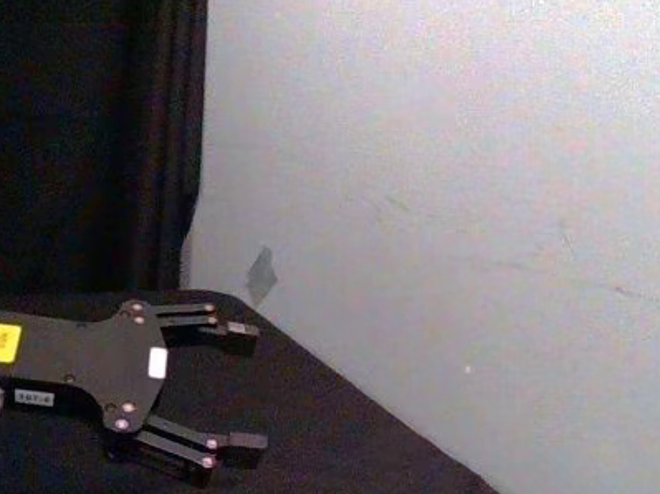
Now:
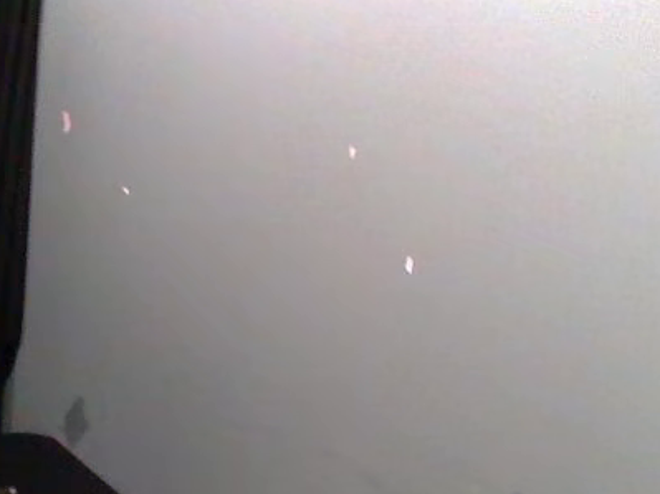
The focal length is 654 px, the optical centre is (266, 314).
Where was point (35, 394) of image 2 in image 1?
[215, 249]
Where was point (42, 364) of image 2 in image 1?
[221, 215]
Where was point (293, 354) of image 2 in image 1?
[569, 150]
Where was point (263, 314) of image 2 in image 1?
[522, 103]
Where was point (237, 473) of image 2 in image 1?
[473, 319]
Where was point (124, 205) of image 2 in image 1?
[320, 3]
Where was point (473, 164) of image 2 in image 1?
out of view
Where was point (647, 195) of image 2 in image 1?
out of view
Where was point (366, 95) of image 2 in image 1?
out of view
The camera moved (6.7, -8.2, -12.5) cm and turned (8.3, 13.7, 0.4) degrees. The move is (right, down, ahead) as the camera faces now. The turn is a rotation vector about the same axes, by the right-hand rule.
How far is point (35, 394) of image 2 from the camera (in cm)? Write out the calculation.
Same point in image 1: (215, 249)
Lens distortion: small
Without the rotation = (215, 249) rotated by (-8.3, -13.7, -0.4) degrees = (52, 345)
Shift in y = 345 - 394 = -49 px
Pixels from centre = 345 - 314 = 31 px
Depth = (focal length * move down - pixels from centre * move ahead) / shift = (654 * (-8.2) - 31 * (-12.5)) / (-49) = (-5362.8 - (-387.5)) / (-49) = -4975.3 / (-49) = 101.5 cm
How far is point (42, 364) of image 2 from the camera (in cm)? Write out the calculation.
Same point in image 1: (221, 215)
Lens distortion: small
Without the rotation = (221, 215) rotated by (-8.3, -13.7, -0.4) degrees = (59, 309)
Shift in y = 309 - 364 = -55 px
Pixels from centre = 309 - 314 = -5 px
Depth = (focal length * move down - pixels from centre * move ahead) / shift = (654 * (-8.2) - (-5) * (-12.5)) / (-55) = (-5362.8 - 62.5) / (-55) = -5425.3 / (-55) = 98.6 cm
